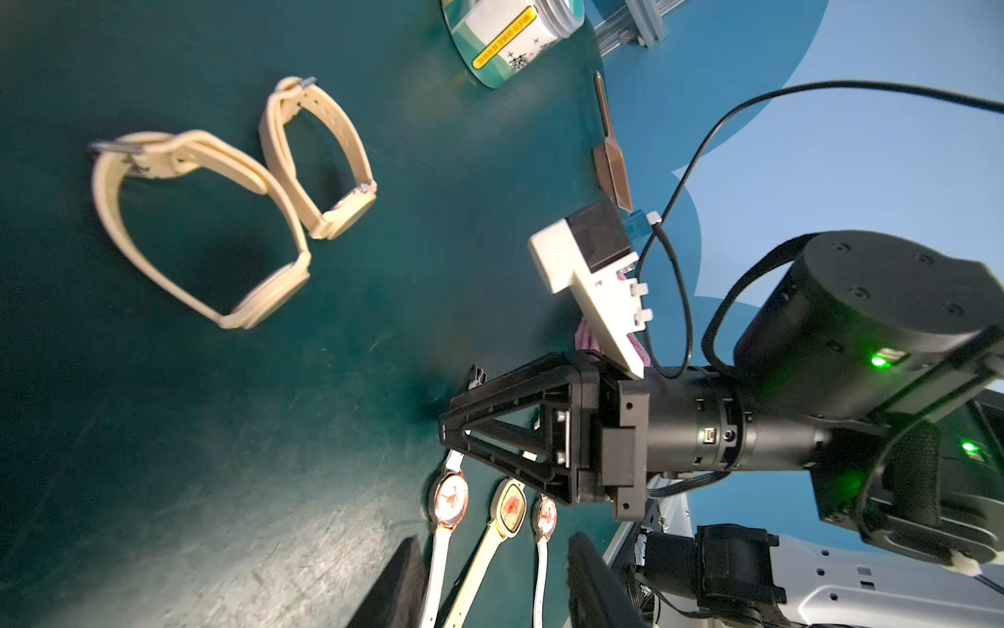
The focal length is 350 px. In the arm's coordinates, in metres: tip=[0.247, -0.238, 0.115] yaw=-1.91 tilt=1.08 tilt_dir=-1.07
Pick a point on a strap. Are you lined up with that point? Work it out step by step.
Strap: at (294, 97)
Spot straight below the gripper: (313, 500)
Offset right in the image ≈ -0.038 m
Offset up in the image ≈ 0.166 m
Image right, in the arm's axes = (cos(yaw), sin(yaw)) = (cos(-1.91), sin(-1.91)) = (-0.333, -0.943)
Image up, in the arm's axes = (-sin(yaw), cos(yaw)) = (0.943, -0.333)
Move = offset right * image right + offset up * image up = -0.038 * (-0.333, -0.943) + 0.166 * (0.943, -0.333) = (0.169, -0.019) m
New position = tip + move = (0.247, -0.238) + (0.169, -0.019) = (0.416, -0.257) m
Length of the move = sqrt(0.169^2 + (-0.019)^2) = 0.170 m
Lined up (within 0.02 m)? 0.170 >= 0.02, so no
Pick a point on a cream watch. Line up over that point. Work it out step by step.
Cream watch: at (151, 155)
Spot straight below the gripper: (313, 500)
Offset right in the image ≈ -0.075 m
Offset up in the image ≈ 0.111 m
Image right, in the arm's axes = (cos(yaw), sin(yaw)) = (cos(-1.91), sin(-1.91)) = (-0.333, -0.943)
Image up, in the arm's axes = (-sin(yaw), cos(yaw)) = (0.943, -0.333)
Move = offset right * image right + offset up * image up = -0.075 * (-0.333, -0.943) + 0.111 * (0.943, -0.333) = (0.130, 0.034) m
New position = tip + move = (0.247, -0.238) + (0.130, 0.034) = (0.377, -0.204) m
Length of the move = sqrt(0.130^2 + 0.034^2) = 0.134 m
Lined up before moving (within 0.02 m)? 0.134 >= 0.02, so no
